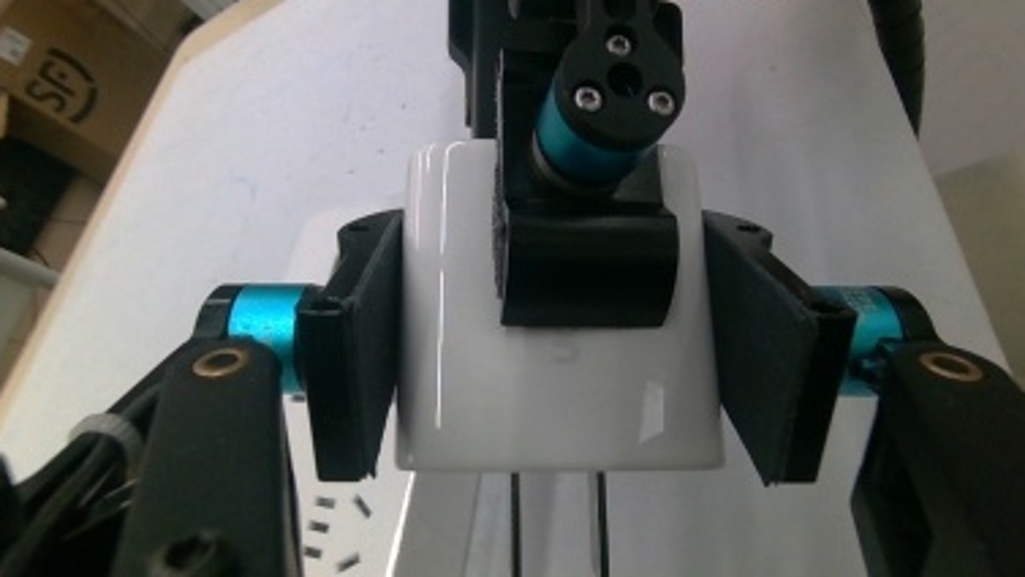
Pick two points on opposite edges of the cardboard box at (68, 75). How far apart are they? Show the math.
True span ~ 55.5 cm
Edge pixels: (20, 137), (113, 21)
Span in the image = sqrt((113 - 20)**2 + (137 - 21)**2) = 149 px
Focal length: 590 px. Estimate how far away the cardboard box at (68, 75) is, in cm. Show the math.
Distance from the camera = focal length * true span / span in the image = 590 * 55.5 / 149 = 219.8 cm
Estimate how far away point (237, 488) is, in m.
0.050
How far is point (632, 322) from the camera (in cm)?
8.4
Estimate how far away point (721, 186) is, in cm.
18.2
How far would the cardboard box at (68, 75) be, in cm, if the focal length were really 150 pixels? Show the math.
Distance from the camera = focal length * true span / span in the image = 150 * 55.5 / 149 = 55.9 cm
